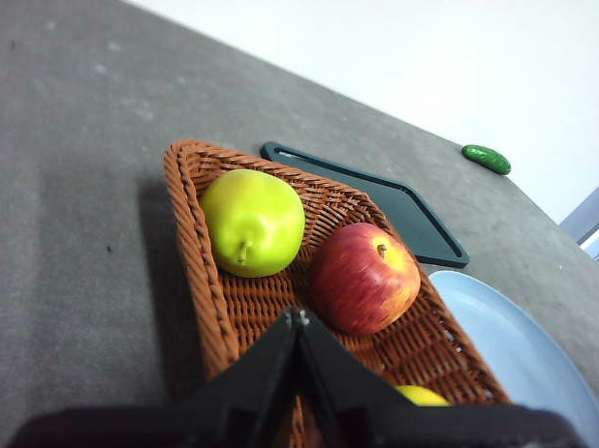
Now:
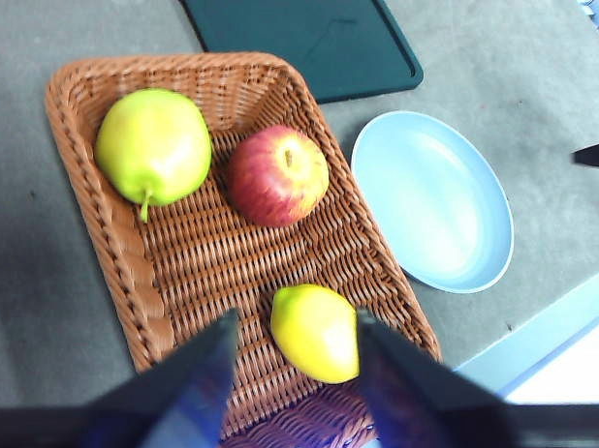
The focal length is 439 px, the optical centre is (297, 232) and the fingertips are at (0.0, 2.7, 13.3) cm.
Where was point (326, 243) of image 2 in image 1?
[411, 365]
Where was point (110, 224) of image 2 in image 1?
[210, 254]
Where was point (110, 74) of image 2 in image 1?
[219, 156]
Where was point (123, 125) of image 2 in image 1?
[234, 182]
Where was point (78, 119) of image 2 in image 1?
[187, 177]
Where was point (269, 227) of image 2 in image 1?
[345, 335]
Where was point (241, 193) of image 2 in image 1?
[332, 276]
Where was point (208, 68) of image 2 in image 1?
[300, 180]
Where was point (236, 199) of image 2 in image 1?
[320, 289]
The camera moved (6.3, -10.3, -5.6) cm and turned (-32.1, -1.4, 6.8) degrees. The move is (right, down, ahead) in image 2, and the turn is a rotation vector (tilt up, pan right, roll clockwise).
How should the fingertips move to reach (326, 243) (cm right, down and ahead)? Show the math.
In image 1: (411, 365)
Lens distortion: small
With the camera's turn undone = (411, 365) rotated by (32.1, 1.4, -6.8) degrees = (423, 97)
Parallax in y = 97 − 243 = -146 px
Pixels from centre = 97 − 232 = -135 px
Depth = (focal length × move down − pixels from centre × move ahead) / parallax = (439 × (-10.3) − (-135) × (-5.6)) / (-146) = (-4521.7 − 756) / (-146) = -5277.7 / (-146) = 36.1 cm
Right of the camera = (x − centre x) × depth / focal length = (326 − 297) × 36.1 / 439 = 2.4 cm
Down from the camera = (y − centre y) × depth / focal length = (243 − 232) × 36.1 / 439 = 0.9 cm
Offset = (right, down, depth) − fingertips = (2.4, 0.9, 36.1) − (0.0, 2.7, 13.3) = (2.4, -1.8, 22.8) cm
If I closed now, would that point be between the fingertips? no
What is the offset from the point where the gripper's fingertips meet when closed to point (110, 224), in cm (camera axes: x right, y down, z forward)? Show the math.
In image 1: (210, 254)
Lens distortion: small
With the camera's turn undone = (210, 254) rotated by (32.1, 1.4, -6.8) degrees = (198, 0)
Parallax in y = 0 − 224 = -224 px
Pixels from centre = 0 − 232 = -232 px
Depth = (focal length × move down − pixels from centre × move ahead) / parallax = (439 × (-10.3) − (-232) × (-5.6)) / (-224) = (-4521.7 − 1299.2) / (-224) = -5820.9 / (-224) = 26.0 cm
Right of the camera = (x − centre x) × depth / focal length = (110 − 297) × 26.0 / 439 = -11.1 cm
Down from the camera = (y − centre y) × depth / focal length = (224 − 232) × 26.0 / 439 = -0.5 cm
Offset = (right, down, depth) − fingertips = (-11.1, -0.5, 26.0) − (0.0, 2.7, 13.3) = (-11.1, -3.2, 12.7) cm
If I closed now, would that point be between the fingertips? no
